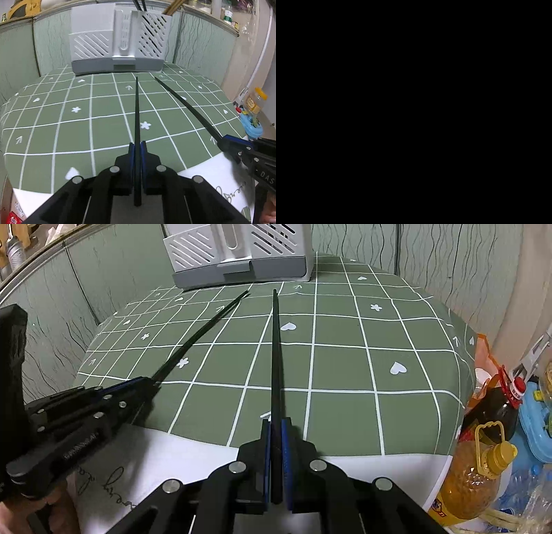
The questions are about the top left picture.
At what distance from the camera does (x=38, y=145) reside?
0.362 ft

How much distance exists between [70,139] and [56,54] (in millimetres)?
715

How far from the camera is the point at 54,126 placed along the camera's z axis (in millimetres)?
137

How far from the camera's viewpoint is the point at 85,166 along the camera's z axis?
0.106 m

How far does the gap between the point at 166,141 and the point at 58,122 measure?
0.152 metres

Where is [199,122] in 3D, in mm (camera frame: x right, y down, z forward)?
(101, 16, 177)

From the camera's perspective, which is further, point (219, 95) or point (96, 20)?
point (219, 95)

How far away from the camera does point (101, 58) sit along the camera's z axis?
254 mm

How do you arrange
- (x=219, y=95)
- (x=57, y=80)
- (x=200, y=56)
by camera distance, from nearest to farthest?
(x=57, y=80) → (x=219, y=95) → (x=200, y=56)

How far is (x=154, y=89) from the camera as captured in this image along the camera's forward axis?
23.4 cm

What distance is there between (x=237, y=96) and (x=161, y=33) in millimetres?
697

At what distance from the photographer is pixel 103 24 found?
0.690 ft

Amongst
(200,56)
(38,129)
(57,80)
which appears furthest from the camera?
(200,56)

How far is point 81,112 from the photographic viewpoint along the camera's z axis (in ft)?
0.537

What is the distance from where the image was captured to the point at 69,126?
0.141m

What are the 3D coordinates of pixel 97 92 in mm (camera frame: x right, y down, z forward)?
(-73, -36, 207)

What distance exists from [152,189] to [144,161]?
27 mm

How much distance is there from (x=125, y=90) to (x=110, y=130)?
0.097m

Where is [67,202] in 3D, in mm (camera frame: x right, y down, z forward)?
(-39, 50, 43)

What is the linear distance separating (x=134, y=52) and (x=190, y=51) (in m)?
0.488

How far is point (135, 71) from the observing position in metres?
0.294

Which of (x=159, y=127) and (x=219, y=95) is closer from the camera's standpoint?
(x=159, y=127)
